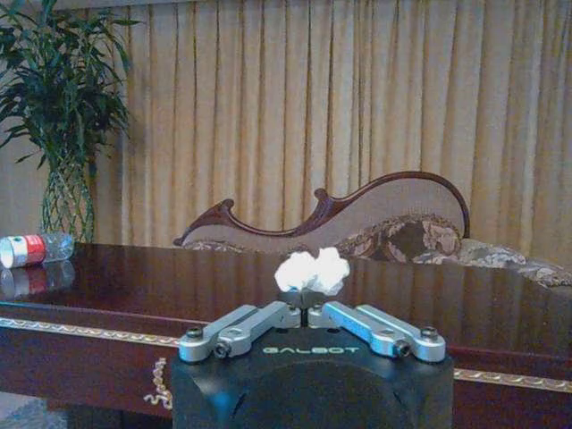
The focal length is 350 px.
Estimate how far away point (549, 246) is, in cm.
231.8
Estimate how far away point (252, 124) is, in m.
2.584
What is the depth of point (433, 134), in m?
2.398
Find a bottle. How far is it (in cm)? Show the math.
Position in the image: (21, 250)
Opposite edges: (35, 235), (38, 262)
Size in pixels = √((38 - 35)² + (262 - 235)²) = 27 px
Physical size ≈ 5.8 cm
Depth = focal length · physical size / size in pixels = 350 · 5.8 / 27 = 75.2 cm
